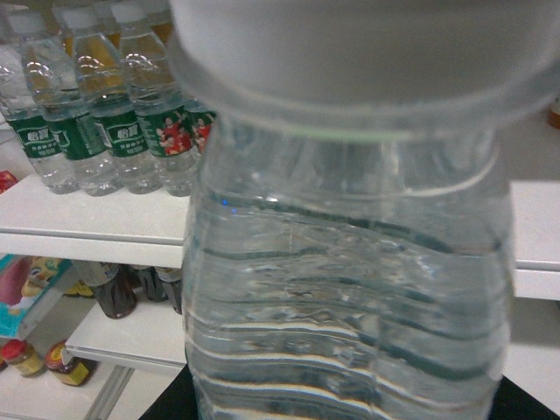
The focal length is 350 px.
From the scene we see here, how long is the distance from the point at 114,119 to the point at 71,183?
0.508 ft

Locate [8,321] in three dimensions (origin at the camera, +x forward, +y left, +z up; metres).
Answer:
(0.606, 0.488, -0.178)

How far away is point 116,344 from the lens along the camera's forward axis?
649mm

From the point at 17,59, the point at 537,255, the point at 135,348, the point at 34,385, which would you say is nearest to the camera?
the point at 537,255

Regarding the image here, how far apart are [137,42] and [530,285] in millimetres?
454

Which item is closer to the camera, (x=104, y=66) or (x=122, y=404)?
(x=104, y=66)

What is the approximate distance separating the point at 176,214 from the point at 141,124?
0.374 ft

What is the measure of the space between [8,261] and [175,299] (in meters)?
0.388

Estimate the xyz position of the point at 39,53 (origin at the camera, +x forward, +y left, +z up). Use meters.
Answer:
(0.391, 0.280, 0.189)

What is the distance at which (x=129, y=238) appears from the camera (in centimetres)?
41.3

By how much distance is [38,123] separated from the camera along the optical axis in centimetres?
44.3

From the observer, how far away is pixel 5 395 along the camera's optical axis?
2.720ft

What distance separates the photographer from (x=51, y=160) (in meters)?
0.474

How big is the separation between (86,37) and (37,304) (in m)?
0.516

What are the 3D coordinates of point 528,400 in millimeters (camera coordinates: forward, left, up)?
(78, -54, -40)

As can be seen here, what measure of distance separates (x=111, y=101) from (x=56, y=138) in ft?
0.329

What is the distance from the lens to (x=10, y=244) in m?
0.454

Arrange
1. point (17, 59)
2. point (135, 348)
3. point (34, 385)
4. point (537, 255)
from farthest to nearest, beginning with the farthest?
point (34, 385) → point (135, 348) → point (17, 59) → point (537, 255)

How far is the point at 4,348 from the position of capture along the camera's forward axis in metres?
0.809

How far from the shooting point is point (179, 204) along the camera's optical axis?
452mm

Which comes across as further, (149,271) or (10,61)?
(149,271)

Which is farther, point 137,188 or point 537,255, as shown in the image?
point 137,188

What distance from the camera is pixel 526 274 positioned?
0.307 metres
